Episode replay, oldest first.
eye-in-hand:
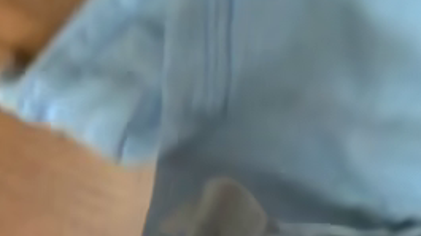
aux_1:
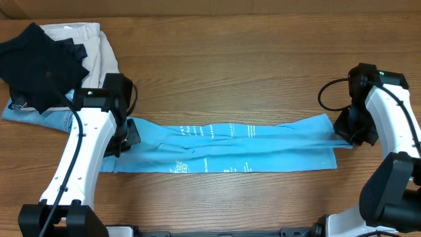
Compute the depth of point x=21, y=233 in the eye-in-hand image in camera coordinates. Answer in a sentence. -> The depth is 0.248 metres.
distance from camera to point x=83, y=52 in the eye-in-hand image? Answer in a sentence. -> The camera is 0.186 metres from point x=83, y=52 in the eye-in-hand image.
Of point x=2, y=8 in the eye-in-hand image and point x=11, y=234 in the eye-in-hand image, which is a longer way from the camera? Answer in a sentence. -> I think point x=11, y=234 in the eye-in-hand image.
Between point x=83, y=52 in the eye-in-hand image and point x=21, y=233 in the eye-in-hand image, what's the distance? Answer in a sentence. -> I'd say 0.113 metres.
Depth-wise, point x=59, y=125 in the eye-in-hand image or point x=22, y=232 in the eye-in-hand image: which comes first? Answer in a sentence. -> Point x=59, y=125 in the eye-in-hand image is closest.
